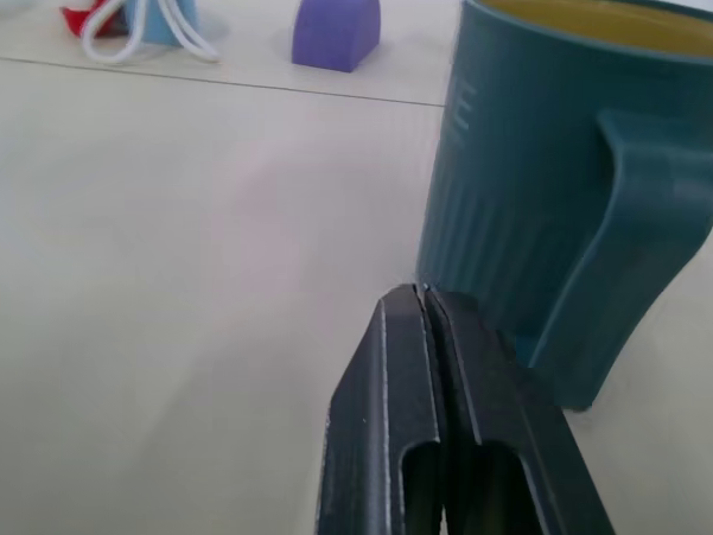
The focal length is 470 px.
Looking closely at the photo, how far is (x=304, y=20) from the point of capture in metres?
0.306

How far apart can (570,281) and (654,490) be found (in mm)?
71

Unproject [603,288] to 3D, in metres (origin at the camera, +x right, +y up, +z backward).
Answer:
(0.055, -0.005, -0.103)

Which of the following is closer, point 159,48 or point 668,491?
point 668,491

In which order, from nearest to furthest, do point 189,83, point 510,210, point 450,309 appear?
point 450,309
point 510,210
point 189,83

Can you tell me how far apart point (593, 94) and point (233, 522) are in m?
0.128

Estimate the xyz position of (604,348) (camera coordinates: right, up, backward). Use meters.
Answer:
(0.062, -0.020, -0.115)

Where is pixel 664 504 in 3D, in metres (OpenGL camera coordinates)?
(0.084, -0.065, -0.125)

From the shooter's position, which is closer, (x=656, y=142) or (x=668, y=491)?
(x=656, y=142)

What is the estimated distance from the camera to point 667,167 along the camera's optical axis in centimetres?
9.0

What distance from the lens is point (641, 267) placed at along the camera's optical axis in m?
0.097

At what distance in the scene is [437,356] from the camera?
70 millimetres

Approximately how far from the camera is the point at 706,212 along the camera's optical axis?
0.090 m

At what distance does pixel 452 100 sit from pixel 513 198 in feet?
0.103

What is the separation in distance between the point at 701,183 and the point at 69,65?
33.9 centimetres

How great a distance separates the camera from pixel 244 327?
157 millimetres

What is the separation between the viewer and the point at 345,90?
12.02 inches

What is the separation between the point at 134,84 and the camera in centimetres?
29.7

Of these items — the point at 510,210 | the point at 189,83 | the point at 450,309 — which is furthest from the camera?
the point at 189,83

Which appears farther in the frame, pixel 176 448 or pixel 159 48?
pixel 159 48

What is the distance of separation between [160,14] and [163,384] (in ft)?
0.876

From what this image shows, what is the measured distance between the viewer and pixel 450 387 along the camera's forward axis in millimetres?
64
